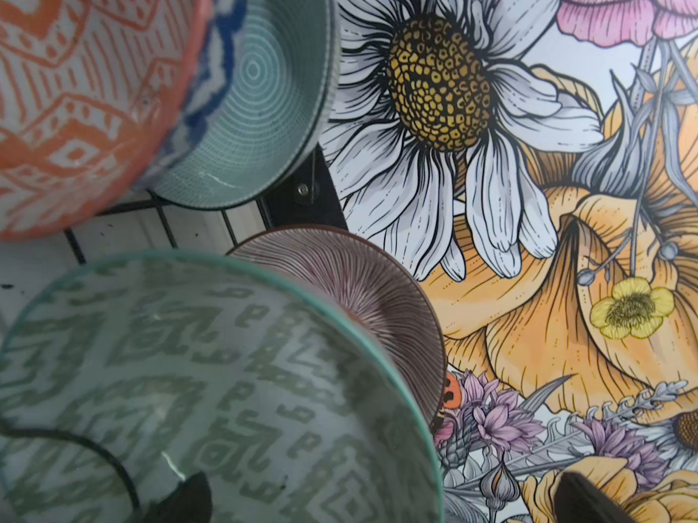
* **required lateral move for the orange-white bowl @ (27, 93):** left
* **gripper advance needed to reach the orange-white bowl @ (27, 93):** 6 cm
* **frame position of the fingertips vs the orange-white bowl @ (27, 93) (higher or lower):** lower
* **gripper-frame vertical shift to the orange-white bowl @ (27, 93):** up: 9 cm
